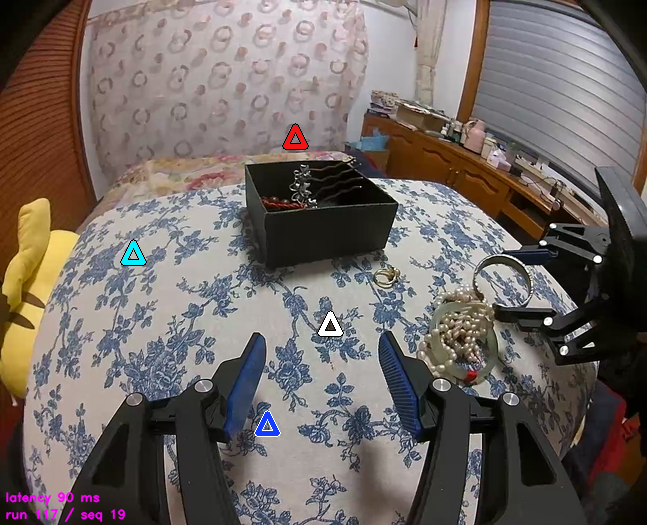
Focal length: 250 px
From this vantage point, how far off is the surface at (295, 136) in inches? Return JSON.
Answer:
{"value_in": 74.6}
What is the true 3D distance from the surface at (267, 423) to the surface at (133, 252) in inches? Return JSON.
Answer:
{"value_in": 8.9}
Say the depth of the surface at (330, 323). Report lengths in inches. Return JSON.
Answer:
{"value_in": 7.0}
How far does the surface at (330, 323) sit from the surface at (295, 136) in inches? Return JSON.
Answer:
{"value_in": 83.6}
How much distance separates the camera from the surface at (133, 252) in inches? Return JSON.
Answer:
{"value_in": 8.4}
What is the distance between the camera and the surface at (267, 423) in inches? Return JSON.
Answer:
{"value_in": 5.0}
